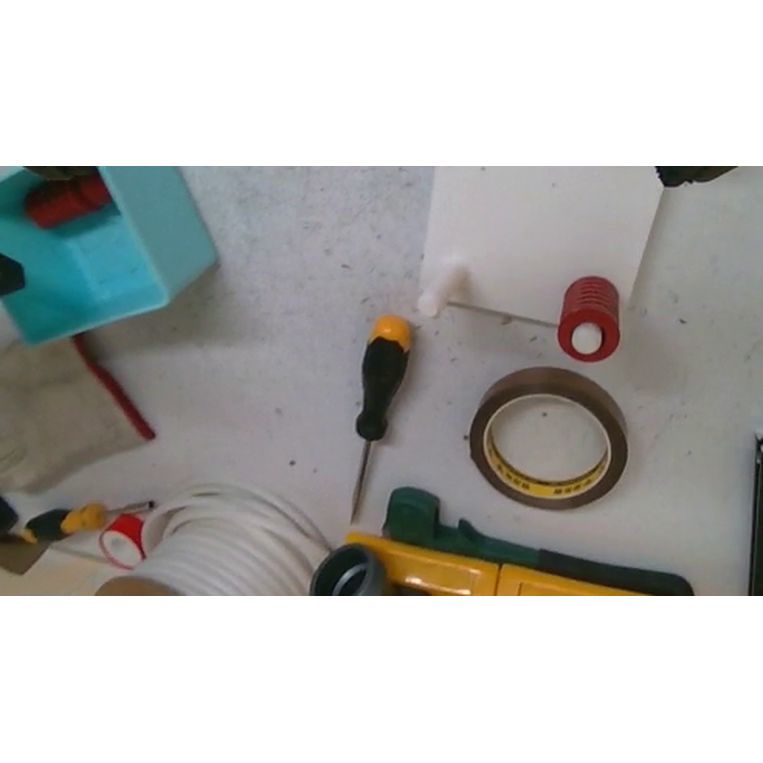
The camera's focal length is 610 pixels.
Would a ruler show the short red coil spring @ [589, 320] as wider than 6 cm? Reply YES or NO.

NO.

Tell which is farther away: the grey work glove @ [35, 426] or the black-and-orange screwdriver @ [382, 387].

The grey work glove.

